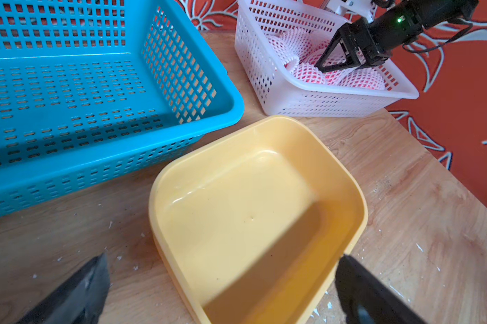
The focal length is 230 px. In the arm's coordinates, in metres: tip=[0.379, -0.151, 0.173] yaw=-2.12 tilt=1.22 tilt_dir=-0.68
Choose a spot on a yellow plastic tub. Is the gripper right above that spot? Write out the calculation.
Yellow plastic tub: at (258, 205)
Spot straight below the gripper: (164, 315)
Gap right in the image ≈ 0.102 m
Gap up in the image ≈ 0.112 m
Image right, in the arm's axes = (cos(yaw), sin(yaw)) = (cos(-2.12), sin(-2.12)) = (-0.522, -0.853)
Image up, in the arm's axes = (-sin(yaw), cos(yaw)) = (0.853, -0.522)
Move = gap right × image right + gap up × image up = 0.102 × (-0.522, -0.853) + 0.112 × (0.853, -0.522) = (0.042, -0.145) m
Target = tip + move = (0.379, -0.151) + (0.042, -0.145) = (0.421, -0.296) m
Distance to move = √(0.042² + (-0.145)²) = 0.151 m
Lined up (within 0.02 m)? 0.151 ≥ 0.02, so no
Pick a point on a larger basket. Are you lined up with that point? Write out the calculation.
Larger basket: at (57, 79)
Spot straight below the gripper: (164, 315)
Gap right in the image ≈ -0.176 m
Gap up in the image ≈ 0.225 m
Image right, in the arm's axes = (cos(yaw), sin(yaw)) = (cos(-2.12), sin(-2.12)) = (-0.522, -0.853)
Image up, in the arm's axes = (-sin(yaw), cos(yaw)) = (0.853, -0.522)
Move = gap right × image right + gap up × image up = -0.176 × (-0.522, -0.853) + 0.225 × (0.853, -0.522) = (0.284, 0.033) m
Target = tip + move = (0.379, -0.151) + (0.284, 0.033) = (0.663, -0.118) m
Distance to move = √(0.284² + 0.033²) = 0.286 m
Lined up (within 0.02 m)? 0.286 ≥ 0.02, so no
